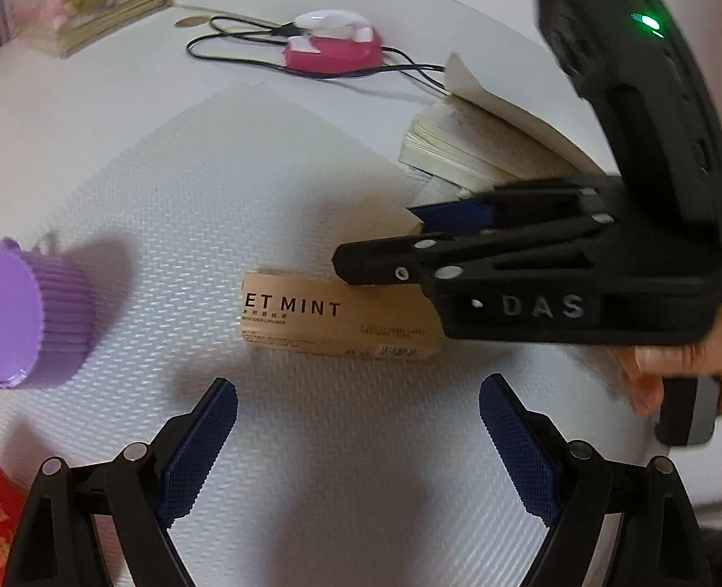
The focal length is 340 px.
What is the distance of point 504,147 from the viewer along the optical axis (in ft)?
0.668

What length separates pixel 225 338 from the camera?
137 millimetres

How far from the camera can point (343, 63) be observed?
9.76 inches

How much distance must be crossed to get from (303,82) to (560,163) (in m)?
0.218

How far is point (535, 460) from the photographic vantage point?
0.069 metres

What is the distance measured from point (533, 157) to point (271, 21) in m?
0.339

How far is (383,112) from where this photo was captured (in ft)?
0.783

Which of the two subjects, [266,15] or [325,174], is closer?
[325,174]

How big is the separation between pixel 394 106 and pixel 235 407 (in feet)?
0.824

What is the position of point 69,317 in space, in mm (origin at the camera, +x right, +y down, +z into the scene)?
(-110, 9, 91)

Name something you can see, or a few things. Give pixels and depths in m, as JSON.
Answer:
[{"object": "tan cardboard box", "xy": [336, 317], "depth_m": 0.137}]

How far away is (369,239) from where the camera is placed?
177 millimetres

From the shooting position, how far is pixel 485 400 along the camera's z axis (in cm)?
10.5

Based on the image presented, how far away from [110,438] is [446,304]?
144mm

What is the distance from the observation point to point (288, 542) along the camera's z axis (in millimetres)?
105

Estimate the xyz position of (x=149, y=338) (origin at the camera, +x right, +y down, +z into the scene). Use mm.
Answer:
(-95, 20, 128)

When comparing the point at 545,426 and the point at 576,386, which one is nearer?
the point at 545,426

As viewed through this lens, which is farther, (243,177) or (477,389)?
(243,177)
